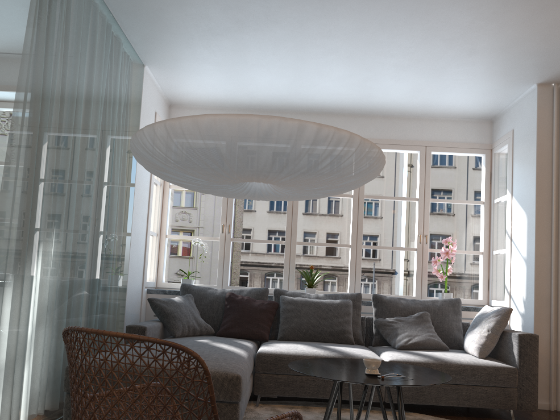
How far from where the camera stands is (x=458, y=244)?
5230 cm

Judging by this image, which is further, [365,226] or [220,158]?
[365,226]

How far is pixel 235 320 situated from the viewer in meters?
4.28

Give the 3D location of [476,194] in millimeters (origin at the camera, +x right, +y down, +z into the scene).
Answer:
(20451, -1566, 52579)

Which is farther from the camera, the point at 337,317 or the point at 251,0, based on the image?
the point at 337,317

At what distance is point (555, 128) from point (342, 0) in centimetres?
230

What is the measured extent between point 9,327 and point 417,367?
2.16 meters

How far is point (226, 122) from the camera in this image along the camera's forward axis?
2.30 metres

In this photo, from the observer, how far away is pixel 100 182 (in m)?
3.61

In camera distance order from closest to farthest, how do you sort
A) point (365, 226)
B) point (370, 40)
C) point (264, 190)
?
point (264, 190), point (370, 40), point (365, 226)

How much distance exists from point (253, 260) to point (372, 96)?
189 feet

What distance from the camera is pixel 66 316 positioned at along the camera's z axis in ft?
10.1

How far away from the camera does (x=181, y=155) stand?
252cm

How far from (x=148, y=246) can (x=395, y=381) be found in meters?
3.15

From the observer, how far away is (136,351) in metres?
1.42

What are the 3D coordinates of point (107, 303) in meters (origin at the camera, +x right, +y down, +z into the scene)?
(-1.32, 0.72, 3.81)

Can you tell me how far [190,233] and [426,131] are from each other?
194ft

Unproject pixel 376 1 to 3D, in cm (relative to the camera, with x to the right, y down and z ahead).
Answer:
(63, -136, 342)

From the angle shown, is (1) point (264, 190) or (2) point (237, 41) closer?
(1) point (264, 190)

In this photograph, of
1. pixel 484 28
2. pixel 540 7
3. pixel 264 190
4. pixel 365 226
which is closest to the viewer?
pixel 264 190

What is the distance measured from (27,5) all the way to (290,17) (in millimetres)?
1747

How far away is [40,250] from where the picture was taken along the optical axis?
9.03 ft

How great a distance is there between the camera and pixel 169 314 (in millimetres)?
4080
